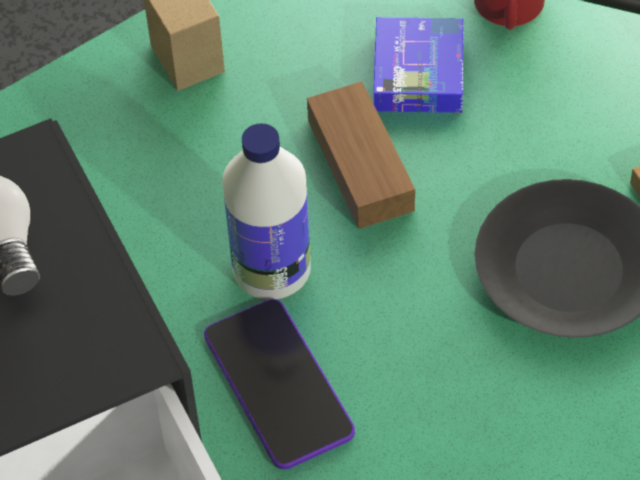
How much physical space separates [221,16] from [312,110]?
0.17 metres

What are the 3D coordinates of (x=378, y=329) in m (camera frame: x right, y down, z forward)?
(0.049, 0.075, 1.705)

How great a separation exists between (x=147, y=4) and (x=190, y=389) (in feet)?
2.17

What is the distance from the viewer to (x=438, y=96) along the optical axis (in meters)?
1.81

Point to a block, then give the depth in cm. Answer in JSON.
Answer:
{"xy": [361, 155], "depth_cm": 176.8}

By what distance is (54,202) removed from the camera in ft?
4.28

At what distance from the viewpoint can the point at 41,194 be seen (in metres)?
1.31

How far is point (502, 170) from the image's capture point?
1795mm

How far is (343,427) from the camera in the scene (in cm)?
164.3

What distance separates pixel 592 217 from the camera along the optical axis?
1.75 metres

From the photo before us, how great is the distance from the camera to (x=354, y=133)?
178.2 centimetres

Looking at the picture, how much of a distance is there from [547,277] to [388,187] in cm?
15.7

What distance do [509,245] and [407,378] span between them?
0.16 metres

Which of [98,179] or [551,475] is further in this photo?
[98,179]

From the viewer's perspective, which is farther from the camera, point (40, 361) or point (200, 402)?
point (200, 402)

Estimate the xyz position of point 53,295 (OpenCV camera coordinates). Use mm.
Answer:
(-166, 35, 1263)

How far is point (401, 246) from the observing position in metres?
1.75

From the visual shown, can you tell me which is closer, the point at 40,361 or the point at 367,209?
the point at 40,361
